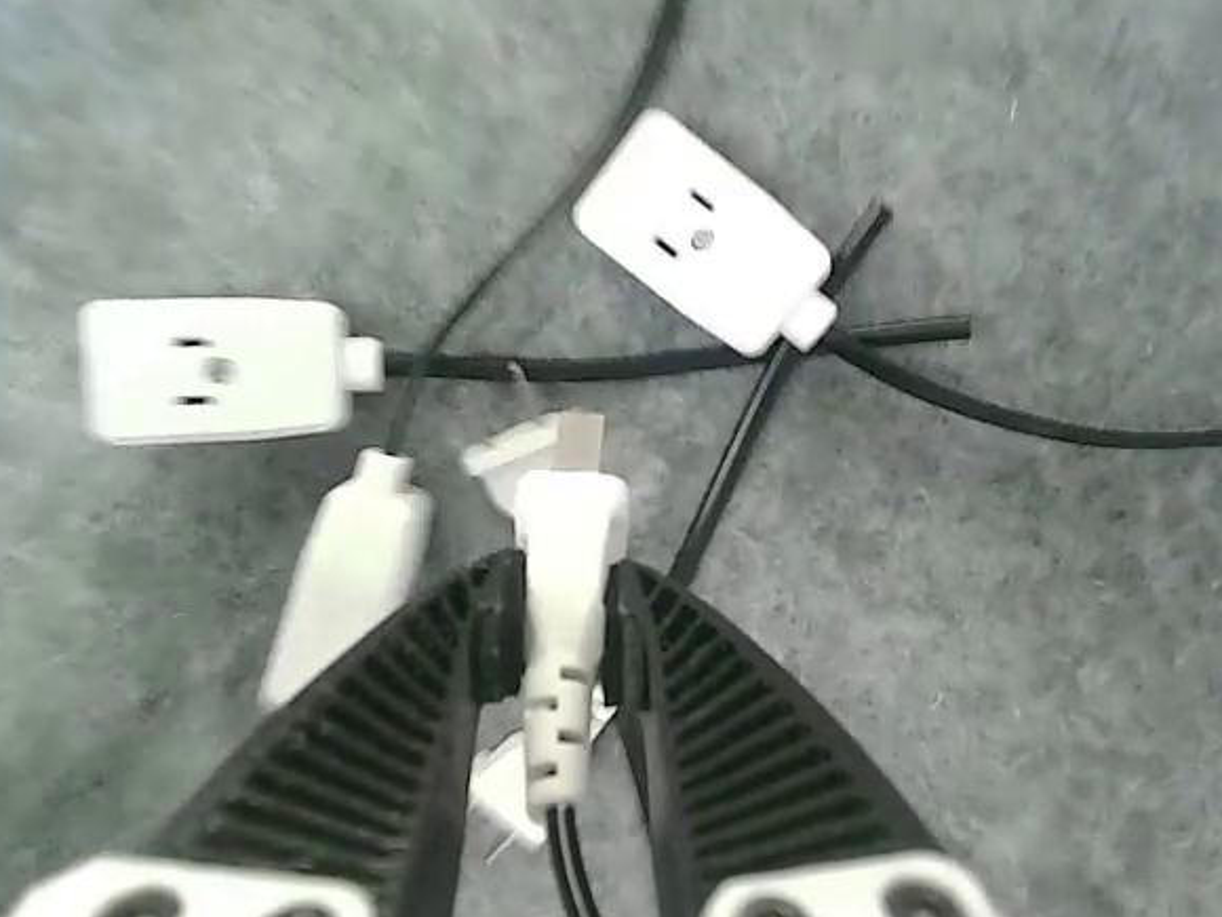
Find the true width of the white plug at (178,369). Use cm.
2.9 cm
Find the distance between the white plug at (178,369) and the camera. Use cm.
19.5 cm
